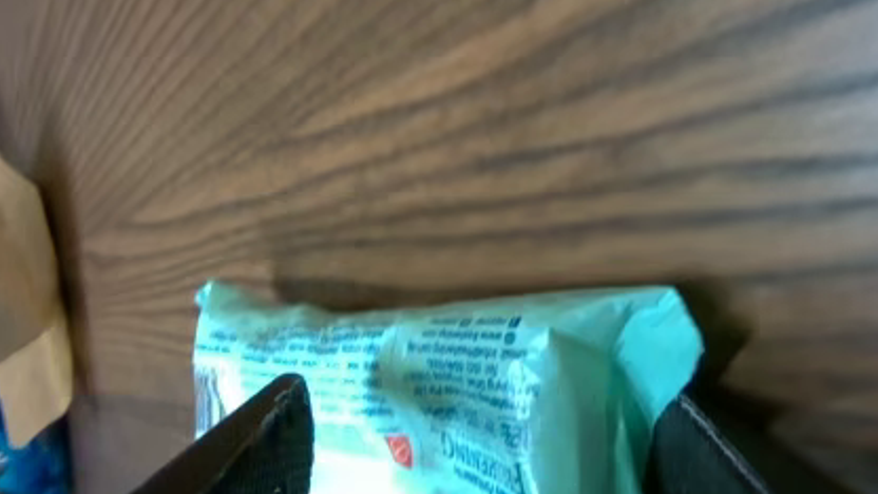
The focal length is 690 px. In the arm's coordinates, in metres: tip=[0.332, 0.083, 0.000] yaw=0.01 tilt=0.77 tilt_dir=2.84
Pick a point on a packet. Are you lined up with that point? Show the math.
Packet: at (446, 400)
Where the gripper would land if lowered straight down: (481, 415)
Error right in the picture ≈ -0.008 m
Error up in the picture ≈ -0.001 m
Picture right, in the arm's axes = (cos(yaw), sin(yaw)) = (cos(0.01), sin(0.01)) = (1.000, 0.010)
Picture up, in the arm's axes = (-sin(yaw), cos(yaw)) = (-0.010, 1.000)
Move = error right × picture right + error up × picture up = -0.008 × (1.000, 0.010) + (-0.001) × (-0.010, 1.000) = (-0.008, -0.001) m
Goal = tip + move = (0.332, 0.083) + (-0.008, -0.001) = (0.324, 0.082) m
Distance to move = √((-0.008)² + (-0.001)²) = 0.008 m
Lined up (within 0.02 m)? 0.008 < 0.02, so yes
